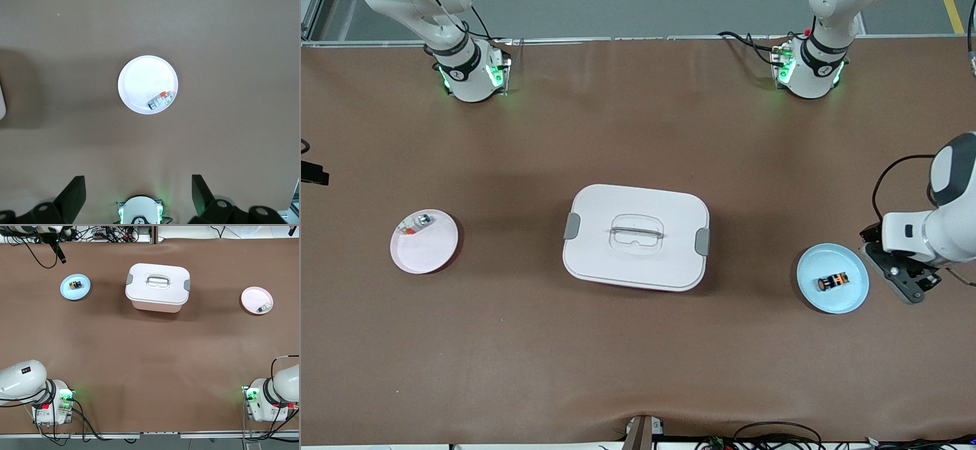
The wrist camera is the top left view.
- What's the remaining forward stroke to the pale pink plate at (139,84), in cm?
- 41.5 centimeters.
